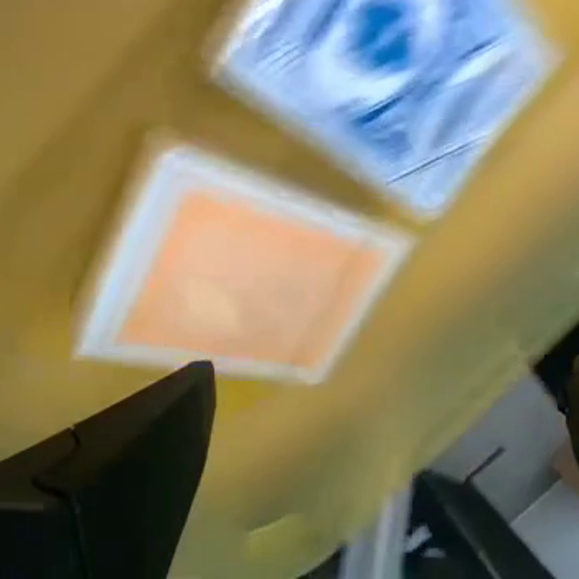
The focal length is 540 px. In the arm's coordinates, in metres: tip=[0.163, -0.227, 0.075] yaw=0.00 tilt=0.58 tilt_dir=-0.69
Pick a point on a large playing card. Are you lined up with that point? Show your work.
Large playing card: at (396, 70)
Spot straight below the gripper: (270, 222)
Error right in the image ≈ 0.040 m
Error up in the image ≈ 0.037 m
Image right, in the arm's axes = (cos(yaw), sin(yaw)) = (cos(0.00), sin(0.00)) = (1.000, 0.000)
Image up, in the arm's axes = (-sin(yaw), cos(yaw)) = (0.000, 1.000)
Move = error right × image right + error up × image up = 0.040 × (1.000, 0.000) + 0.037 × (0.000, 1.000) = (0.040, 0.037) m
Goal = tip + move = (0.163, -0.227) + (0.040, 0.037) = (0.203, -0.190) m
Length of the move = √(0.040² + 0.037²) = 0.054 m
Lined up (within 0.02 m)? 0.054 ≥ 0.02, so no
